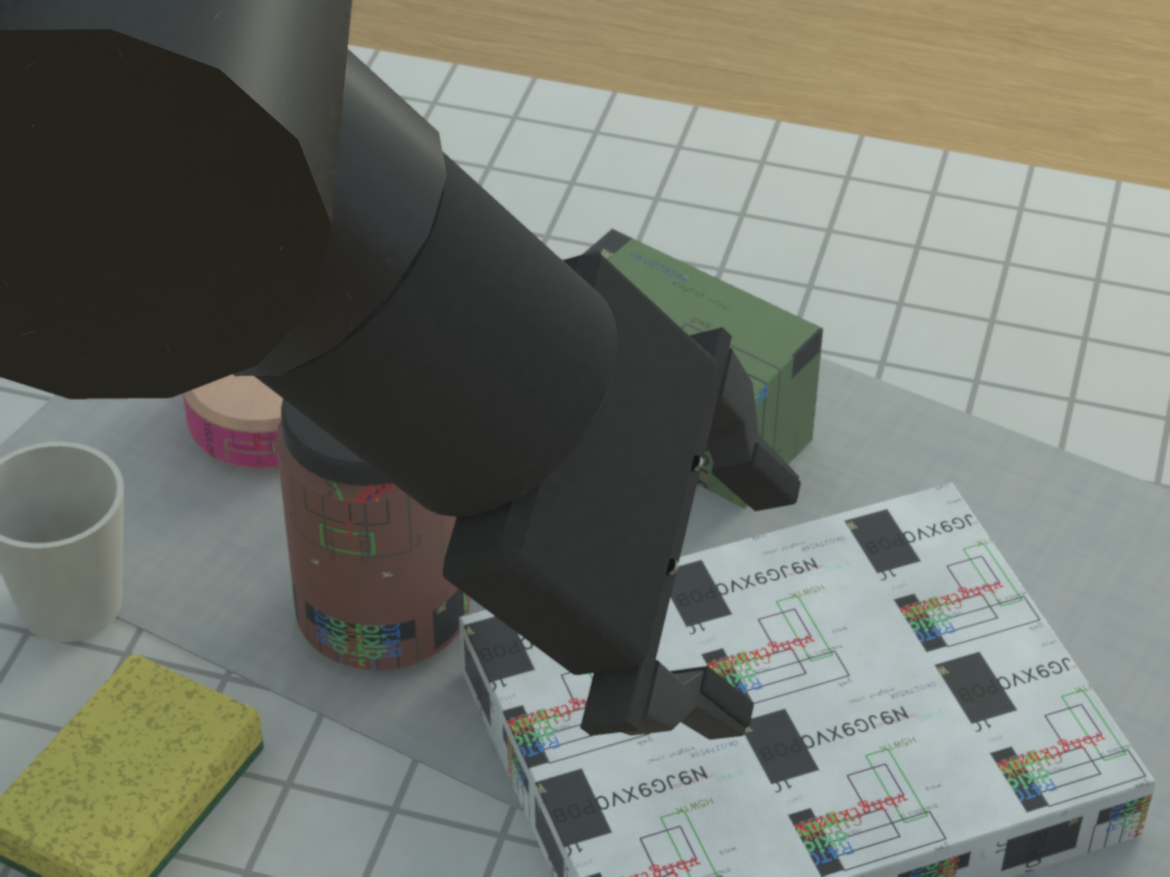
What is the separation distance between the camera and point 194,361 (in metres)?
0.561

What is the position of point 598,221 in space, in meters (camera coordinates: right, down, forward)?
(0.008, -0.126, 1.435)

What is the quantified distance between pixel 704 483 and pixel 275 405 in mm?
224

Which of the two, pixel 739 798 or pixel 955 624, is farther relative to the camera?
pixel 955 624

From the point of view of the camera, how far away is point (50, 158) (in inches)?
20.48

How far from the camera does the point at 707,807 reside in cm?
108.0

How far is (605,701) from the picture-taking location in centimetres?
67.1

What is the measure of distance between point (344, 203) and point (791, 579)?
637 mm

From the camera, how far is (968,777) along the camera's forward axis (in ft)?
3.585

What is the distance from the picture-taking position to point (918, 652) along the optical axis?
114.5 centimetres

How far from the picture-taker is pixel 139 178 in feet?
1.720

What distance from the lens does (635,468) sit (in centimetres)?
67.5

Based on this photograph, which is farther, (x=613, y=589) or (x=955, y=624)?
(x=955, y=624)

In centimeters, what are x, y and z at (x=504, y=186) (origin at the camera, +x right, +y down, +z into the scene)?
(-4.7, -14.9, 145.8)

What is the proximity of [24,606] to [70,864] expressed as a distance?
157 mm

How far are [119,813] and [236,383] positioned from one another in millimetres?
271

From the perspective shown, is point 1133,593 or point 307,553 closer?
point 307,553

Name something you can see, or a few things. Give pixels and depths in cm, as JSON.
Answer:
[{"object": "cup", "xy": [56, 510], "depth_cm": 120.8}]
